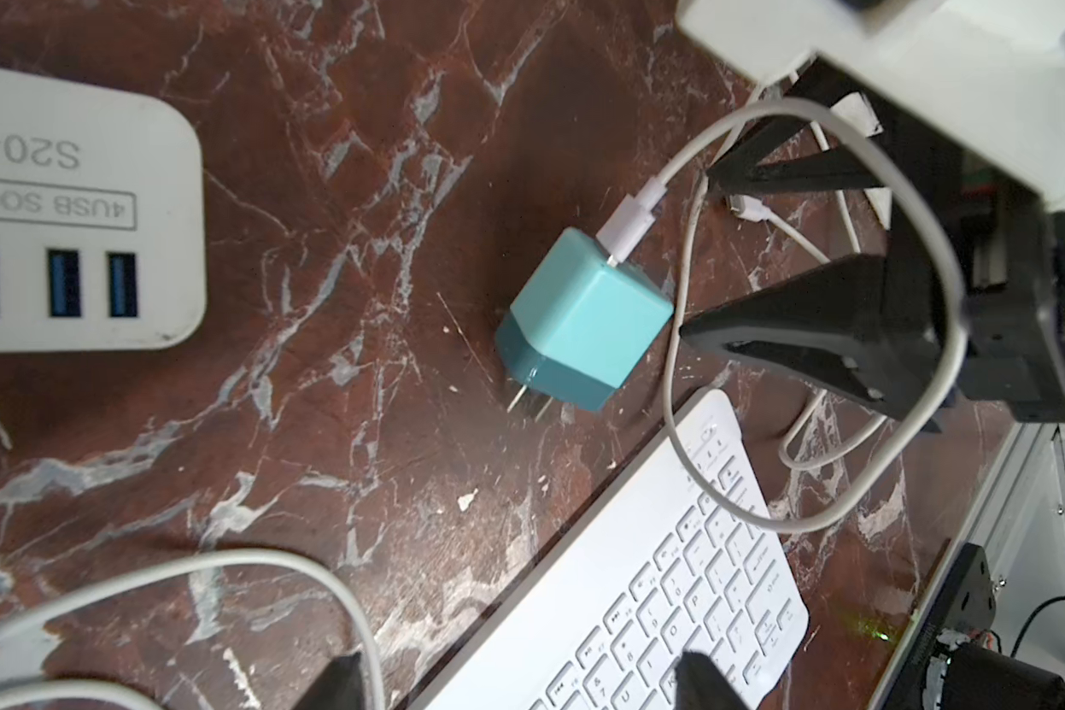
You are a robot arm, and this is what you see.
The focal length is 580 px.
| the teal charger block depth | 17 cm |
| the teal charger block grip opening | 4 cm |
